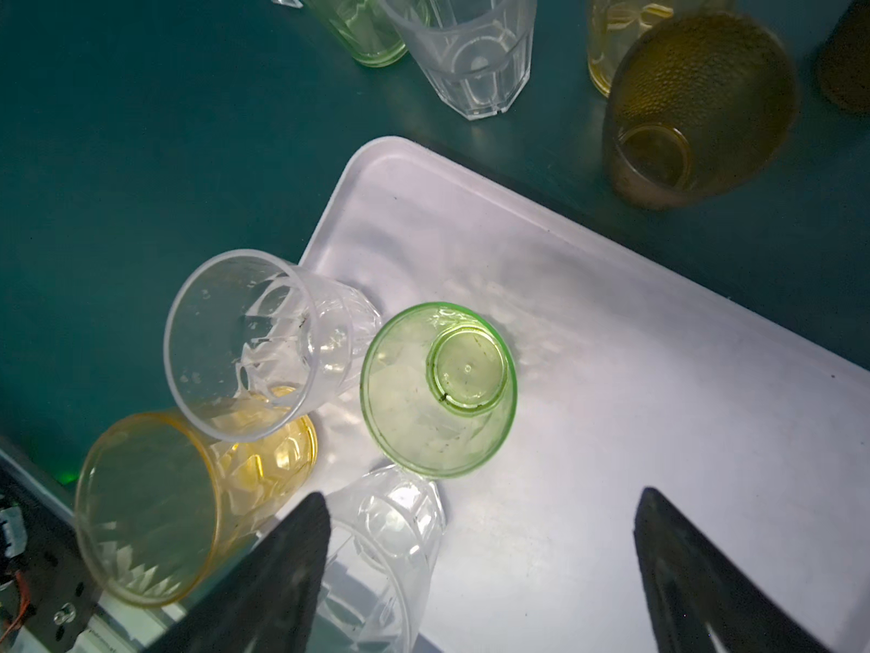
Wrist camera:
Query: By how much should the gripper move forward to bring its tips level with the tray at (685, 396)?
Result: Approximately 0.112 m
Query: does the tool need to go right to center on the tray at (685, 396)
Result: Yes
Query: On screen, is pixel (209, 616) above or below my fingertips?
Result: Below
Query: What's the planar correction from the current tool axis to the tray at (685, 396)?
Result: Right 0.125 m, then down 0.052 m
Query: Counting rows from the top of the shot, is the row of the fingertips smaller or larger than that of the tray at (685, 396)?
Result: Larger
